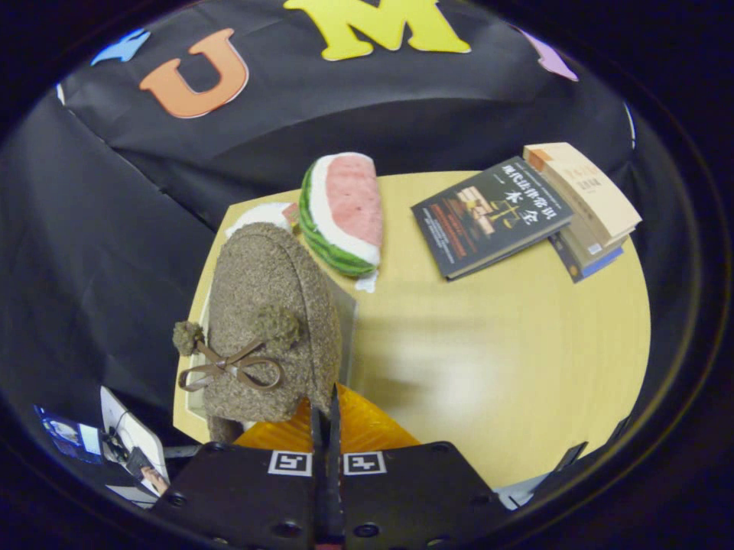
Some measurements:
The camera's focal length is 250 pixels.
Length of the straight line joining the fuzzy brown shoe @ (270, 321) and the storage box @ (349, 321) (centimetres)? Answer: about 30.1 cm
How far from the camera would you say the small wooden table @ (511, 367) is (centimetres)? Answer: about 32.2 cm
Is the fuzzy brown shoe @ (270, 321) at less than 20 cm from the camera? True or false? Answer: true
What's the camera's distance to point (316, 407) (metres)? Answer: about 0.103 m
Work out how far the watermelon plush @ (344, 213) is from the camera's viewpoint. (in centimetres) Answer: about 38.7 cm
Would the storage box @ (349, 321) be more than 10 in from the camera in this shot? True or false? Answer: true
